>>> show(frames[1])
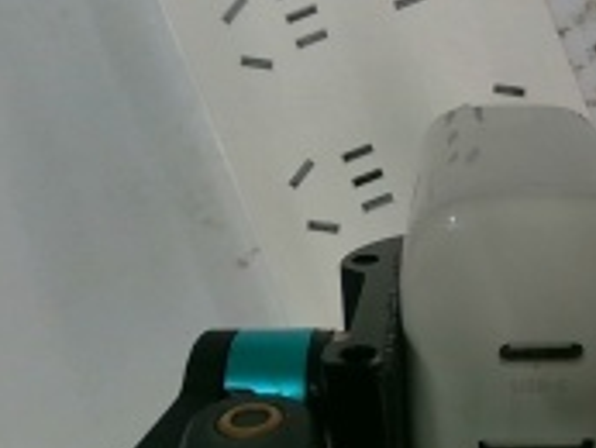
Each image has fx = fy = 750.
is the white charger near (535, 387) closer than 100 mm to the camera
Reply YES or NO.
YES

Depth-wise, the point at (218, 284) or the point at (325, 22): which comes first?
The point at (325, 22) is nearer the lens.

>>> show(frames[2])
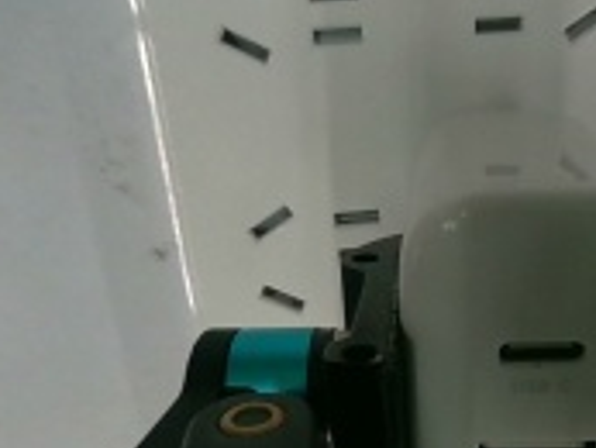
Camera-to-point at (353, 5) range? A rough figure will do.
That's 118 mm.

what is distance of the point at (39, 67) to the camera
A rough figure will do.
Roughly 154 mm.

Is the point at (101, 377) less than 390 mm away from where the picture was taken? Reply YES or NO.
YES

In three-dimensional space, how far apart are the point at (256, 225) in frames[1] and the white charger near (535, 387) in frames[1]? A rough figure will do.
approx 109 mm

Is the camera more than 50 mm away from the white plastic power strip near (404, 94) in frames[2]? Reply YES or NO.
YES

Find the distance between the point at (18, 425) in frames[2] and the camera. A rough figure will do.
176 mm.

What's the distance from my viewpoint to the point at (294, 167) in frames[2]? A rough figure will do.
The depth is 126 mm.

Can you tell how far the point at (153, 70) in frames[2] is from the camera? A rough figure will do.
124 mm, roughly.

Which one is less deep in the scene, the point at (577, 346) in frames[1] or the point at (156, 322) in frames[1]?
The point at (577, 346) in frames[1] is the nearer one.

